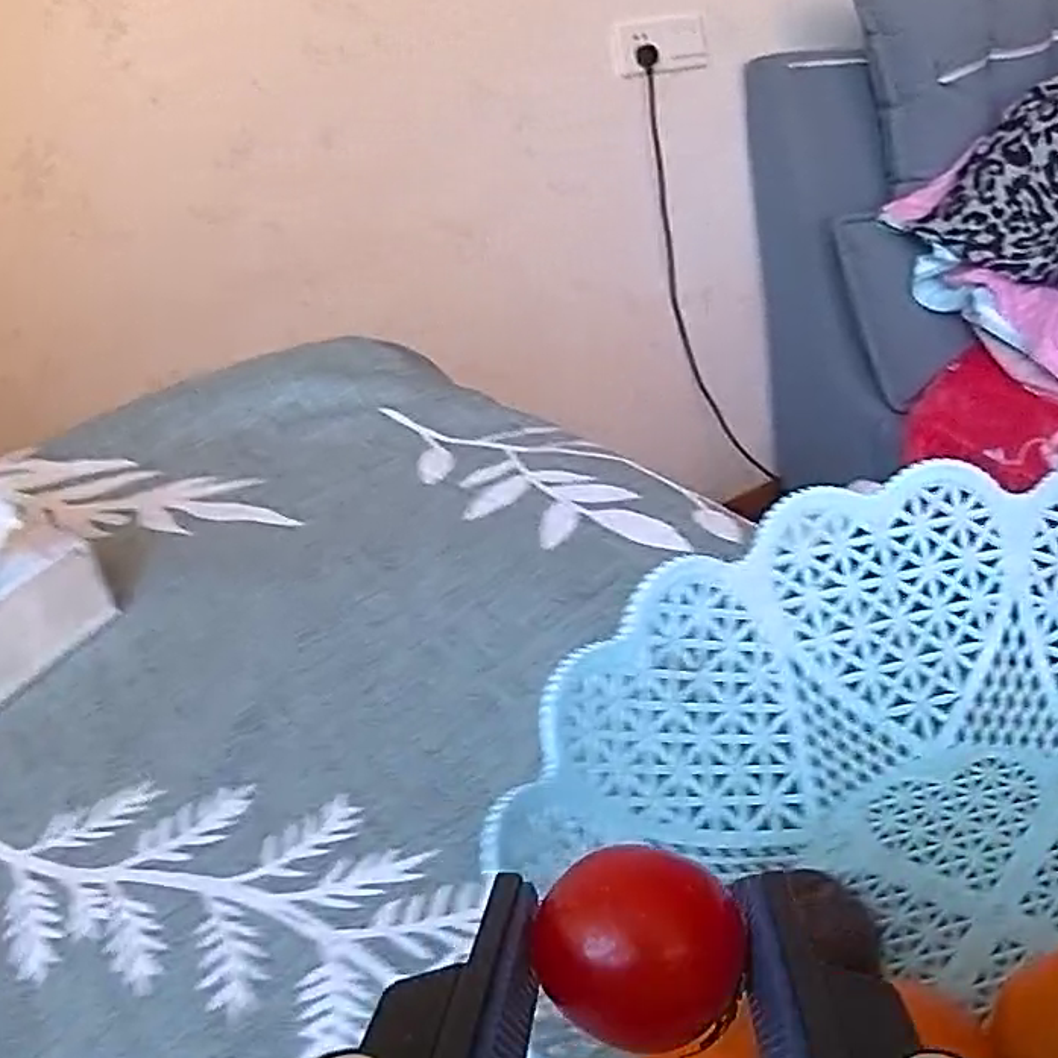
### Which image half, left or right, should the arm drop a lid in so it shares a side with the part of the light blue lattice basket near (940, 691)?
right

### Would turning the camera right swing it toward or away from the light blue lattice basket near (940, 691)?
toward

